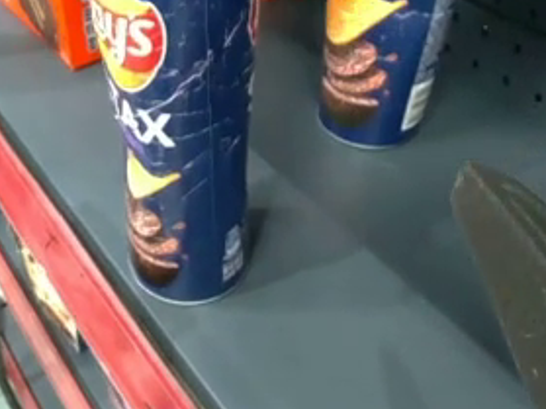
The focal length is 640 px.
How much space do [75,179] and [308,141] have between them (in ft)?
0.488

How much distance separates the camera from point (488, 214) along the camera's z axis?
0.113m

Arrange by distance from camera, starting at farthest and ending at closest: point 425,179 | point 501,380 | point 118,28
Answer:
point 425,179 > point 501,380 > point 118,28

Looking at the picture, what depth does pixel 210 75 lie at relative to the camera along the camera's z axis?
232 millimetres

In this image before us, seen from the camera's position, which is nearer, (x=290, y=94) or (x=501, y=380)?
(x=501, y=380)

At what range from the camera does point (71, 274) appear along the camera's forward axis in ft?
1.220

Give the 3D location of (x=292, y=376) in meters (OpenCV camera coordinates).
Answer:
(0.008, 0.081, 0.309)

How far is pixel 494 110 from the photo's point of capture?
44.1cm

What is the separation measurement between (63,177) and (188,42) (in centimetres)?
20.6

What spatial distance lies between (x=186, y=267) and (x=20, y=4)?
30.2 centimetres

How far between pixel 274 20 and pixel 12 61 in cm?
20.8

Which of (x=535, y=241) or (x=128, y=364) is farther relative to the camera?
(x=128, y=364)

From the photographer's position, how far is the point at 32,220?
397 millimetres

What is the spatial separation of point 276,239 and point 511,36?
0.212 m

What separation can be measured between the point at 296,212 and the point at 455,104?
0.144 meters

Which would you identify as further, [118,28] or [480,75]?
[480,75]

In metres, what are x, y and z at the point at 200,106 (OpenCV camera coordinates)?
(-0.028, -0.037, 0.241)

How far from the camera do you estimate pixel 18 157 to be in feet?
1.369

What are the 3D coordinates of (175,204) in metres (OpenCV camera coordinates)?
(-0.044, 0.000, 0.279)

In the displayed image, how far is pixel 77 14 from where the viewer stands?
42.6 cm

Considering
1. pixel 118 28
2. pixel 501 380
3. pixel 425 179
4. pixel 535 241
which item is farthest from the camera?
pixel 425 179

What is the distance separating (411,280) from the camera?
342 millimetres

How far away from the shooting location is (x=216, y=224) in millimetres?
297
